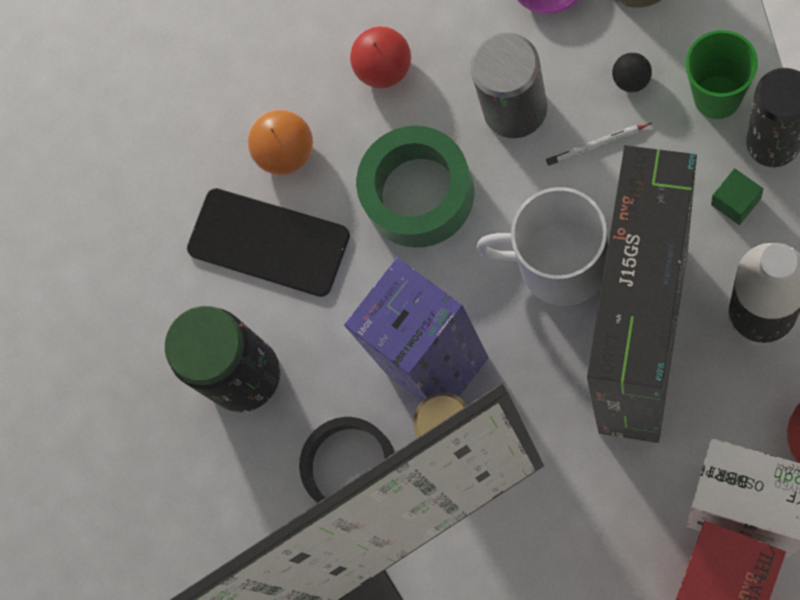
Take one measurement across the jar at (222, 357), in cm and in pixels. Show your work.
Physical size ~ 7.4 cm
Edge pixels: (198, 391), (246, 326)
Size in pixels = sqrt((246 - 198)**2 + (391 - 326)**2) = 81 px
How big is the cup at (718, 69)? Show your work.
Physical size ~ 8.6 cm
Edge pixels: (698, 110), (736, 33)
Size in pixels = sqrt((736 - 698)**2 + (110 - 33)**2) = 86 px
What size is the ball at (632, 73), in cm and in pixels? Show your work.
Physical size ~ 3.9 cm
Edge pixels: (632, 52), (632, 92)
Size in pixels = 92 - 52 = 40 px
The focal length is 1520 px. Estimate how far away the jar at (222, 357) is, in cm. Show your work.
Depth = focal length * physical size / size in pixels = 1520 * 7.4 / 81 = 138.9 cm
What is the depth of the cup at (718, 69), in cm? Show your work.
Depth = focal length * physical size / size in pixels = 1520 * 8.6 / 86 = 152.0 cm
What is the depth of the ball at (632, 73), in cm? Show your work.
Depth = focal length * physical size / size in pixels = 1520 * 3.9 / 40 = 148.2 cm
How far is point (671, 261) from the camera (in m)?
1.191
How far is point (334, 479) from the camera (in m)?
1.487
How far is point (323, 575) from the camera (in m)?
1.175
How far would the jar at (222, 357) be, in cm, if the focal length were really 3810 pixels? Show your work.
Depth = focal length * physical size / size in pixels = 3810 * 7.4 / 81 = 348.1 cm
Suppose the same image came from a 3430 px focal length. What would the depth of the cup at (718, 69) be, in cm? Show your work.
Depth = focal length * physical size / size in pixels = 3430 * 8.6 / 86 = 343.0 cm
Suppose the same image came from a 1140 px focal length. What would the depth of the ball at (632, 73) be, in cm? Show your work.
Depth = focal length * physical size / size in pixels = 1140 * 3.9 / 40 = 111.2 cm
